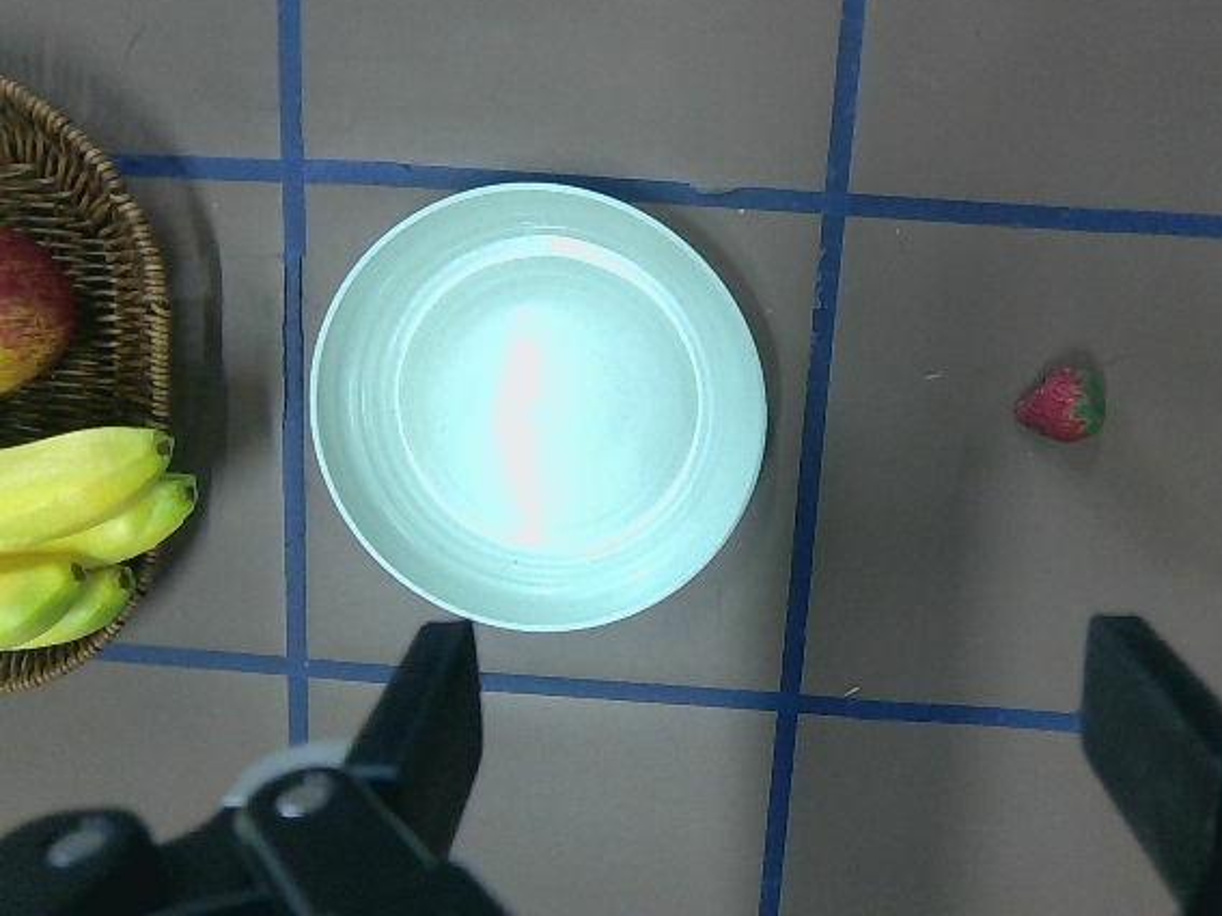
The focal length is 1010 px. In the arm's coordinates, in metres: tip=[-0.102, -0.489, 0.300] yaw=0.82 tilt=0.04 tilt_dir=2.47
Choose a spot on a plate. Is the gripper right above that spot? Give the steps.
Plate: pixel (539, 393)
Where the gripper would land: (750, 376)
Error right in the picture: about -0.095 m
Error up in the picture: about -0.008 m
Picture right, in the arm's axes = (cos(yaw), sin(yaw)) = (cos(0.82), sin(0.82)) = (0.682, 0.731)
Picture up, in the arm's axes = (-sin(yaw), cos(yaw)) = (-0.731, 0.682)
Move = error right * picture right + error up * picture up = -0.095 * (0.682, 0.731) + (-0.008) * (-0.731, 0.682) = (-0.059, -0.075) m
New position = tip + move = (-0.102, -0.489) + (-0.059, -0.075) = (-0.161, -0.564) m
Distance to move = sqrt((-0.059)^2 + (-0.075)^2) = 0.095 m
Lined up (within 0.02 m)? 0.095 >= 0.02, so no
